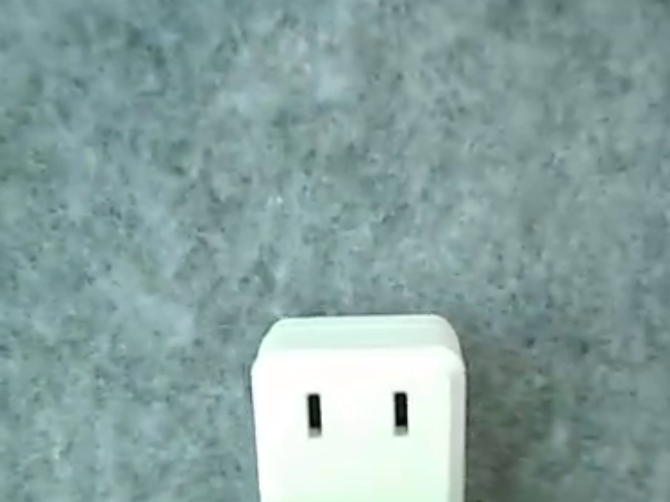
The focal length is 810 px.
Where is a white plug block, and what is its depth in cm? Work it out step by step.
Position in the image: (358, 393)
Opposite edges: (259, 488), (463, 488)
Size in the image = 463 − 259 = 204 px
Physical size ≈ 3.1 cm
Depth = focal length × physical size ÷ size in the image = 810 × 3.1 ÷ 204 = 12.3 cm
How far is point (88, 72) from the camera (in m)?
0.137
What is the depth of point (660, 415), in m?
0.148
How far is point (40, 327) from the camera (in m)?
0.152
